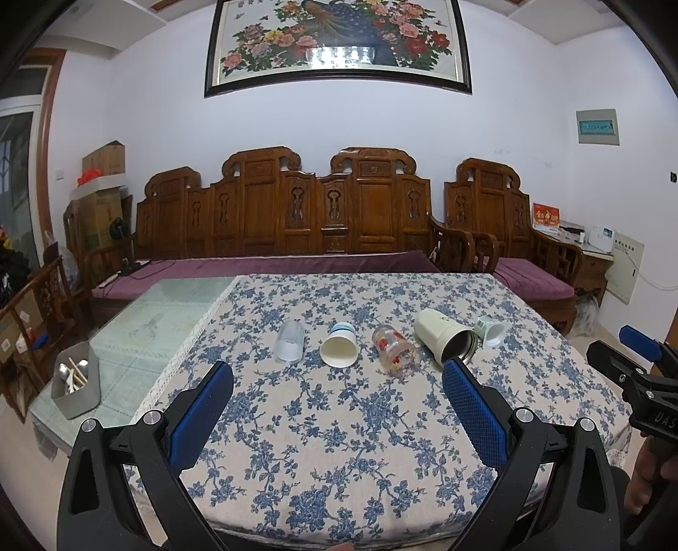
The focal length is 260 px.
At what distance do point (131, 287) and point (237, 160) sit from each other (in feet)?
3.32

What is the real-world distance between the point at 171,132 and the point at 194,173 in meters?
0.43

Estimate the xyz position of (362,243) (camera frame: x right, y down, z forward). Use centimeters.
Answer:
(14.1, -27.1, 153.8)

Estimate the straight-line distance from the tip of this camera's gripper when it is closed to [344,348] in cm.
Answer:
35.4

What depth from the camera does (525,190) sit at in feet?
4.68

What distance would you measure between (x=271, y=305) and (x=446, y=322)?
468mm

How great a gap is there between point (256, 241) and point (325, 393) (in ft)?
4.32

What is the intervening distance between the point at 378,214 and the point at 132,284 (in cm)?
150.9

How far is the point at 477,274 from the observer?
920 millimetres

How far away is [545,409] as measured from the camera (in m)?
0.33

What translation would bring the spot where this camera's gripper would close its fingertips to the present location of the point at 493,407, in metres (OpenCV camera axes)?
(0.055, 0.007, -0.057)

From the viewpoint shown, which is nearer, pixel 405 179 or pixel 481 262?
pixel 481 262

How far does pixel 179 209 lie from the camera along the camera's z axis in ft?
4.96

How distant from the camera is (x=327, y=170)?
1.49 meters

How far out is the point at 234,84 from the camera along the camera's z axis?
1.24 m

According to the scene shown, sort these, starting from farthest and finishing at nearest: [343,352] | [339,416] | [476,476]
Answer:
[343,352]
[339,416]
[476,476]

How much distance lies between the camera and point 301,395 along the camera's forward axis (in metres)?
0.42

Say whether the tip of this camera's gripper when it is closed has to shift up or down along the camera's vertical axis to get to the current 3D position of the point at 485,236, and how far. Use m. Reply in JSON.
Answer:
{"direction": "up", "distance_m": 0.265}

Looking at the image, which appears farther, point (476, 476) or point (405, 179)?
point (405, 179)

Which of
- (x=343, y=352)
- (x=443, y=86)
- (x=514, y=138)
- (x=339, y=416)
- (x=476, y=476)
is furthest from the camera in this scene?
(x=514, y=138)

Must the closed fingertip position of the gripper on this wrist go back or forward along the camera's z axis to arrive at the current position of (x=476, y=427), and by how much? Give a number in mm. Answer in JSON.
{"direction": "back", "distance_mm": 54}

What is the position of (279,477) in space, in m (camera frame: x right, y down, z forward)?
(-0.079, 0.251, 0.272)

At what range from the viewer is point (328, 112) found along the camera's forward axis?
1.35 m

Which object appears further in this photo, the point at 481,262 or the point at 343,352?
the point at 481,262

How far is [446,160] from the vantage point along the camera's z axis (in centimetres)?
143.3

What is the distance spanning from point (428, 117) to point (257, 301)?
4.947 ft

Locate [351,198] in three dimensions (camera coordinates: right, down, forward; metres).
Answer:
(0.070, -0.539, 1.493)
